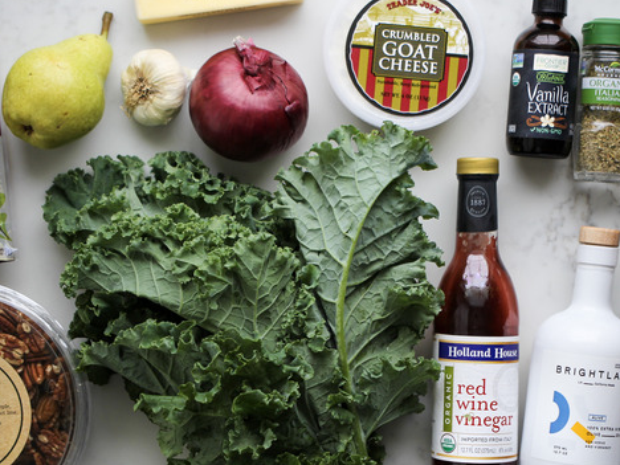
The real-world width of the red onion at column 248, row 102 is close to 8.6 cm.
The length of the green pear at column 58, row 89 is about 11.0 cm.
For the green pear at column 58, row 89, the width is 7.1 cm.
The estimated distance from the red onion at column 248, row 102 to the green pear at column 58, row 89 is 13.4 cm.
